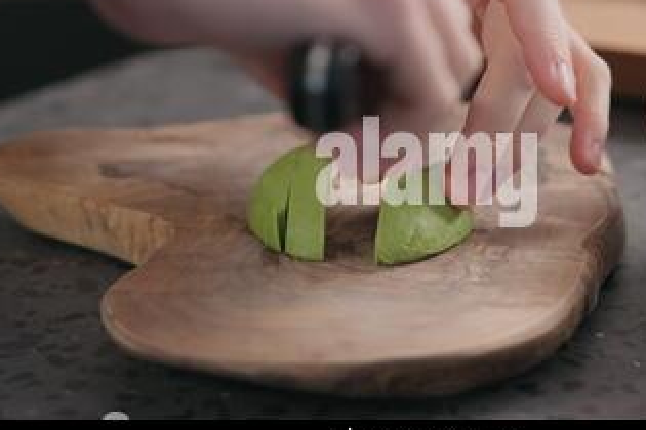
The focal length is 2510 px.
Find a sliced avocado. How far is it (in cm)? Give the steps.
Position in the image: (306, 209)
Opposite edges: (306, 148), (306, 259)
Span in the image = 259 - 148 = 111 px
True span ≈ 4.8 cm
Distance = focal length × true span / span in the image = 2510 × 4.8 / 111 = 108.5 cm
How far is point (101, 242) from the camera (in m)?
1.160
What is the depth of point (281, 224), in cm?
109.6
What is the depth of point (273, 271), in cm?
106.9
